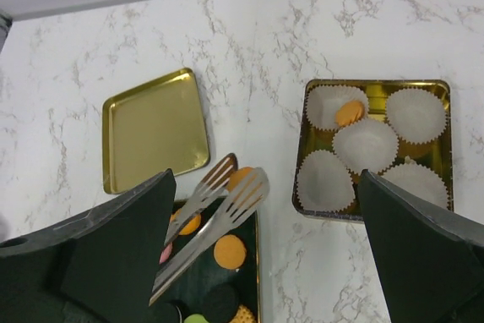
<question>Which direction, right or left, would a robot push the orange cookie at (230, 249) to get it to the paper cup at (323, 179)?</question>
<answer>right</answer>
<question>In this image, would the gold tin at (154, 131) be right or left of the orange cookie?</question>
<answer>left</answer>
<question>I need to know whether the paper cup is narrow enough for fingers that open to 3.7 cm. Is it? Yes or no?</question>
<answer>no</answer>
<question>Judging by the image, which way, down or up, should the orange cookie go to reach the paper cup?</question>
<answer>up</answer>
